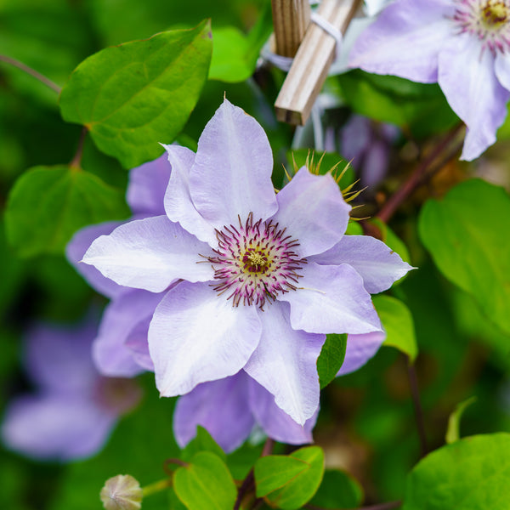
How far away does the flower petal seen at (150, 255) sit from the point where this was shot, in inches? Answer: approx. 13.5 inches
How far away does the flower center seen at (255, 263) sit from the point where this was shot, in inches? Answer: approx. 14.0 inches
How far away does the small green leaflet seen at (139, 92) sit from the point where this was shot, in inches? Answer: approx. 15.0 inches
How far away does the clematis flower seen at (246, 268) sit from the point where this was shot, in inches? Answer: approx. 14.1 inches
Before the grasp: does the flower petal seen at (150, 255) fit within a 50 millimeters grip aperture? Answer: yes
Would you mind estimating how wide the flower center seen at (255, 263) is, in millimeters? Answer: approx. 36 millimeters
